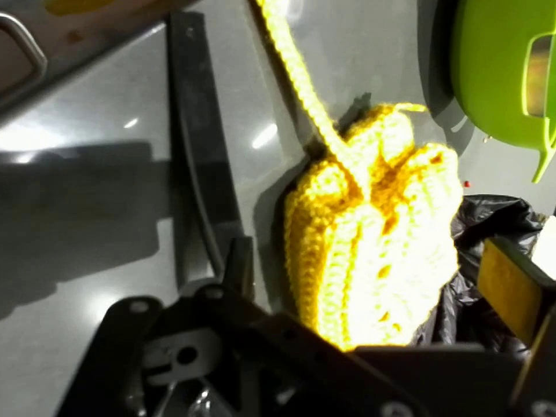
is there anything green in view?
Yes, at the top right.

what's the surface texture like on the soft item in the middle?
It has a chunky knitted or crocheted texture with raised ribs.

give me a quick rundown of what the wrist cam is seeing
A yellow knitted item with a cord or strap sits on a shiny grey surface, with black gripper parts along the bottom edge. There's a green plastic item at the top right and some crinkled black plastic below it. A long dark strip lies to the left of the knitted item.

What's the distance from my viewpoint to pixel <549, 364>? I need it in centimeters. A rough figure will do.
8 cm.

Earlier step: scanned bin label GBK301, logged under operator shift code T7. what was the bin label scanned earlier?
The bin label was GBK301.

